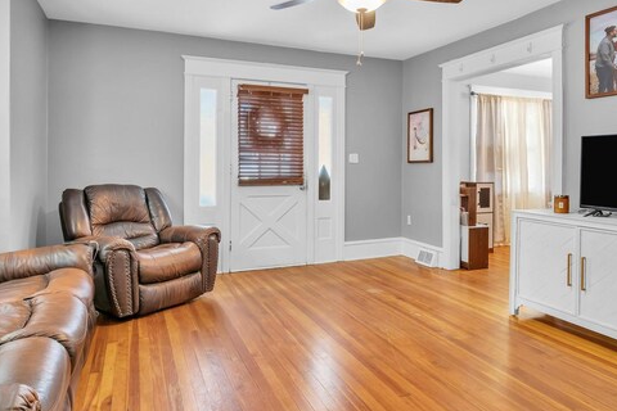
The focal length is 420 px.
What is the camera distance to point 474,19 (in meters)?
4.03

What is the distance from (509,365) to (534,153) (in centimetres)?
520

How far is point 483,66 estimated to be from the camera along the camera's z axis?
14.3 feet

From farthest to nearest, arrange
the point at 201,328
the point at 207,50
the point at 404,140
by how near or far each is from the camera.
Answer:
the point at 404,140, the point at 207,50, the point at 201,328

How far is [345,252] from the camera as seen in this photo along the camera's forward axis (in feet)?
18.1

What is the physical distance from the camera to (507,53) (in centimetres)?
407

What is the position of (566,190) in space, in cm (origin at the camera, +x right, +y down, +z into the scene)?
(219, -13, 359)

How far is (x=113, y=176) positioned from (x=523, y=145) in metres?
6.03

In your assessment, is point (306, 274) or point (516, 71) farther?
point (516, 71)

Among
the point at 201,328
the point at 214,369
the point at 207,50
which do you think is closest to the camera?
the point at 214,369

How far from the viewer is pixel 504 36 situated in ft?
13.5

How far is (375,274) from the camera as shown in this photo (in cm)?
485

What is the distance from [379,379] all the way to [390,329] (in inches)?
30.6

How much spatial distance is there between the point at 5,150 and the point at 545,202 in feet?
23.7

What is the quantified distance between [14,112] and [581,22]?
14.7 ft

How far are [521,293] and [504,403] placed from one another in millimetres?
1498

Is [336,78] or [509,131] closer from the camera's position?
[336,78]

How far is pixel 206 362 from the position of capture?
2.63m

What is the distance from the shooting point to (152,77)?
445cm

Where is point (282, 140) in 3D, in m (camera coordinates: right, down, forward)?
(-0.32, -0.79, 5.03)

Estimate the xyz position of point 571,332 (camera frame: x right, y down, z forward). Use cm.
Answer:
(195, 93, 320)

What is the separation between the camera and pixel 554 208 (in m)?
3.37

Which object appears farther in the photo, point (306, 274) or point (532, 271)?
point (306, 274)
